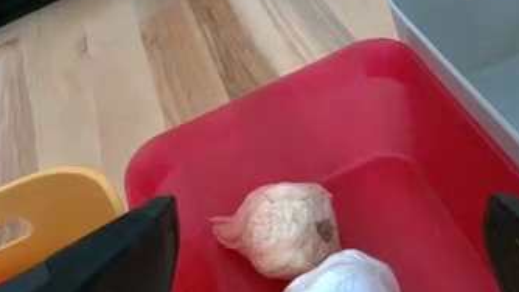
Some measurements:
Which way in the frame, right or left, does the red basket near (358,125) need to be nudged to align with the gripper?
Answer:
left
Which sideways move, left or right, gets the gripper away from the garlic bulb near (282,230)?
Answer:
right
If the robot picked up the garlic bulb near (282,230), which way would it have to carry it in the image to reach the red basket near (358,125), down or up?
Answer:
up
